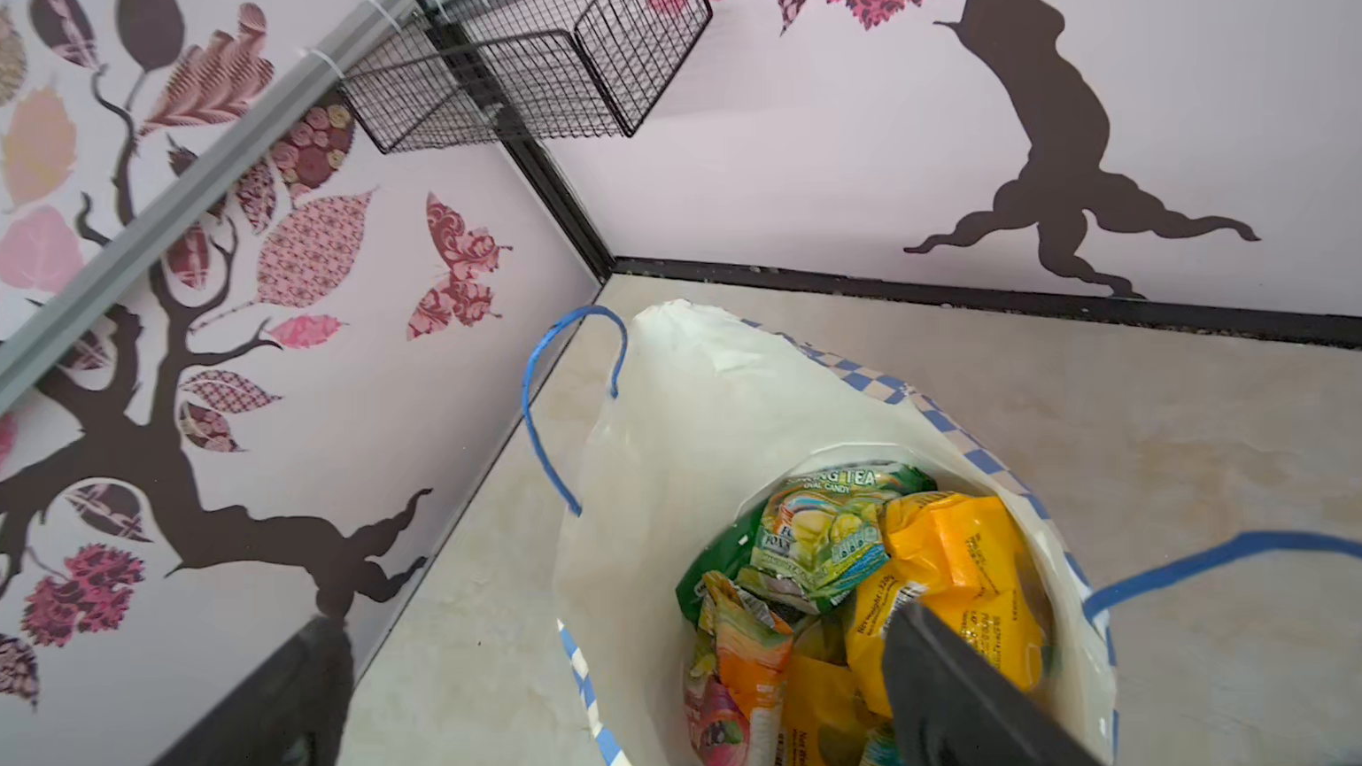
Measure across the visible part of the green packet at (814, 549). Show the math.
True size ≈ 12.6 cm
Edge pixels: (780, 601), (872, 462)
Size in the image = √((872 - 780)² + (601 - 462)²) = 167 px
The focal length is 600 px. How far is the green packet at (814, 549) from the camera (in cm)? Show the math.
Distance from the camera = focal length × true size / size in the image = 600 × 12.6 / 167 = 45.3 cm
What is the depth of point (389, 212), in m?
0.693
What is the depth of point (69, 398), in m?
0.508
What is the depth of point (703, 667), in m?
0.421
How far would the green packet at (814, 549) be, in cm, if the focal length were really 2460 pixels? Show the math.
Distance from the camera = focal length × true size / size in the image = 2460 × 12.6 / 167 = 185.6 cm
